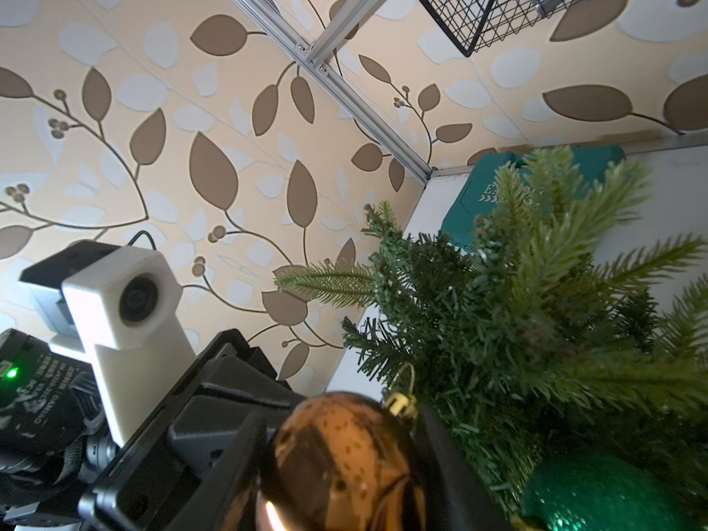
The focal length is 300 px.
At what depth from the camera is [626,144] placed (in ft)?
1.626

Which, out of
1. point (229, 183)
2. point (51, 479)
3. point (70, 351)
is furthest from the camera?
point (229, 183)

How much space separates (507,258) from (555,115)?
20.94 inches

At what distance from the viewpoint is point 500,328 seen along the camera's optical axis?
0.423ft

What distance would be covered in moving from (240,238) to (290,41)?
1.379 ft

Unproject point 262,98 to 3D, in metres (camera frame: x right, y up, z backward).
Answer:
(-0.205, 0.347, -0.643)

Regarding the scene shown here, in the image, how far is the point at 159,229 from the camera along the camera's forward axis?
1.939 ft

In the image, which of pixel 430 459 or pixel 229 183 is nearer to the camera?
pixel 430 459

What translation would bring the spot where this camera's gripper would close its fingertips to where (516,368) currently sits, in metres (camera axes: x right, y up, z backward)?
(0.075, 0.008, -0.038)

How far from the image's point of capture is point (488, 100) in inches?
21.90

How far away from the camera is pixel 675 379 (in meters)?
0.101

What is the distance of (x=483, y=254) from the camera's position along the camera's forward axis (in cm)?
12.6

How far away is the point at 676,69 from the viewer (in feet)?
1.258

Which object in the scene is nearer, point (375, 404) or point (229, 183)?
point (375, 404)

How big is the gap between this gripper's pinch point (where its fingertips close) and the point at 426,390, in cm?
7.2

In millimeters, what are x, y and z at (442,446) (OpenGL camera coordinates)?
(21, -40, -72)

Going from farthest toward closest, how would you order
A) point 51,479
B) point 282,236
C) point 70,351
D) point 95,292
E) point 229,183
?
point 282,236 → point 229,183 → point 51,479 → point 70,351 → point 95,292

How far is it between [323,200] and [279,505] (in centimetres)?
72.1

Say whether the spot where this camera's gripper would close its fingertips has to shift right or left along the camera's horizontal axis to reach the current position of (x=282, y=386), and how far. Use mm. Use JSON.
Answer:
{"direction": "left", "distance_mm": 32}

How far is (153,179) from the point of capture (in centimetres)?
57.0

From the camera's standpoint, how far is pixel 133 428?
0.475ft

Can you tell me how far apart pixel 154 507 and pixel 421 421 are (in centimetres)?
13.2

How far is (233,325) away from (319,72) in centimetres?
59.1

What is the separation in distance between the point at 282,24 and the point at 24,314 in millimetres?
736

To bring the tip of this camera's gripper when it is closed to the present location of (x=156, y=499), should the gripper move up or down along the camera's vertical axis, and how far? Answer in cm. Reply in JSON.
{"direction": "down", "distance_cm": 4.9}

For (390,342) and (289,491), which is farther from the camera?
(390,342)

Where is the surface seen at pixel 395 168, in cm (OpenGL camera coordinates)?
(11.5, 25.5, -84.2)
